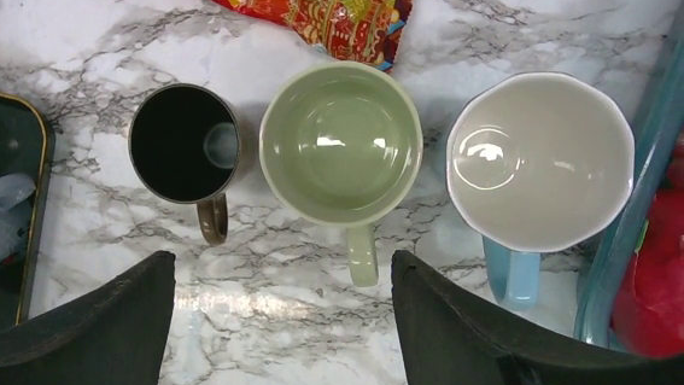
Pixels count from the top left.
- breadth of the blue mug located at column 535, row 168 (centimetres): 8
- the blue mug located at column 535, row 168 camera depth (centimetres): 29
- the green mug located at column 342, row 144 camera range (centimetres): 33
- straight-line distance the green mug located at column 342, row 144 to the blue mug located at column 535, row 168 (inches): 5
